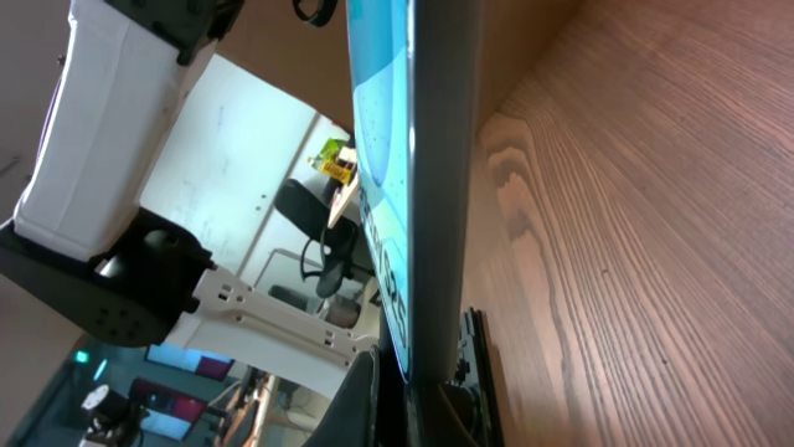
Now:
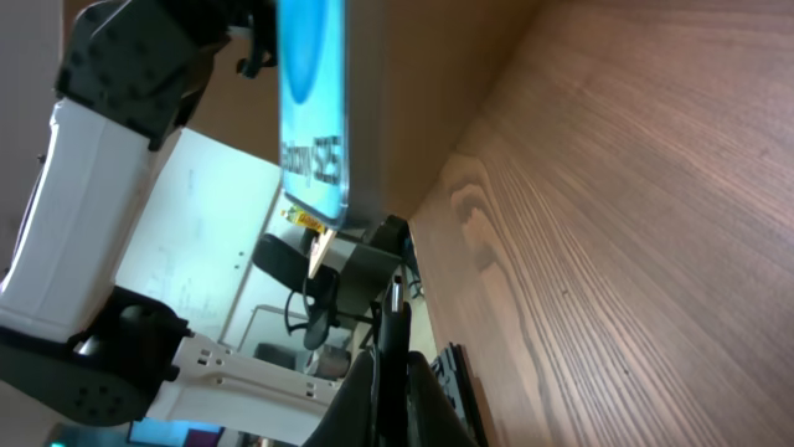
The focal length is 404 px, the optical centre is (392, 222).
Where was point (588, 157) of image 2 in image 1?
[653, 128]
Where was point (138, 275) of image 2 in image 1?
[162, 205]
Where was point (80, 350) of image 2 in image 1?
[101, 271]
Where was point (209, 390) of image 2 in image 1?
[228, 326]
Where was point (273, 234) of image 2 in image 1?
[297, 180]
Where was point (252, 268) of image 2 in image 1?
[273, 212]
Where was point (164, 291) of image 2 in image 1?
[187, 223]
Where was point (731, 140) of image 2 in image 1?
out of view
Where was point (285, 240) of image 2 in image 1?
[309, 187]
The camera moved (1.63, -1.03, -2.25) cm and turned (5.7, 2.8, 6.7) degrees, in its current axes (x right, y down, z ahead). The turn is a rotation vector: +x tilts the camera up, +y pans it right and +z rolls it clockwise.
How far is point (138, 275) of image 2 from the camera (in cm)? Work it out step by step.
In image 1: (162, 205)
Lens distortion: small
With the camera's turn undone = (162, 205) rotated by (-5.7, -2.8, -6.7) degrees = (136, 274)
Parallax in x = 136 - 138 = -2 px, too small to triangulate
Estimated depth: about 278.8 cm
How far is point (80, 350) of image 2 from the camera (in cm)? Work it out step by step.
In image 1: (101, 271)
Lens distortion: small
With the camera's turn undone = (101, 271) rotated by (-5.7, -2.8, -6.7) degrees = (74, 352)
Parallax in x = 74 - 80 = -6 px, too small to triangulate
Estimated depth: about 29.4 cm
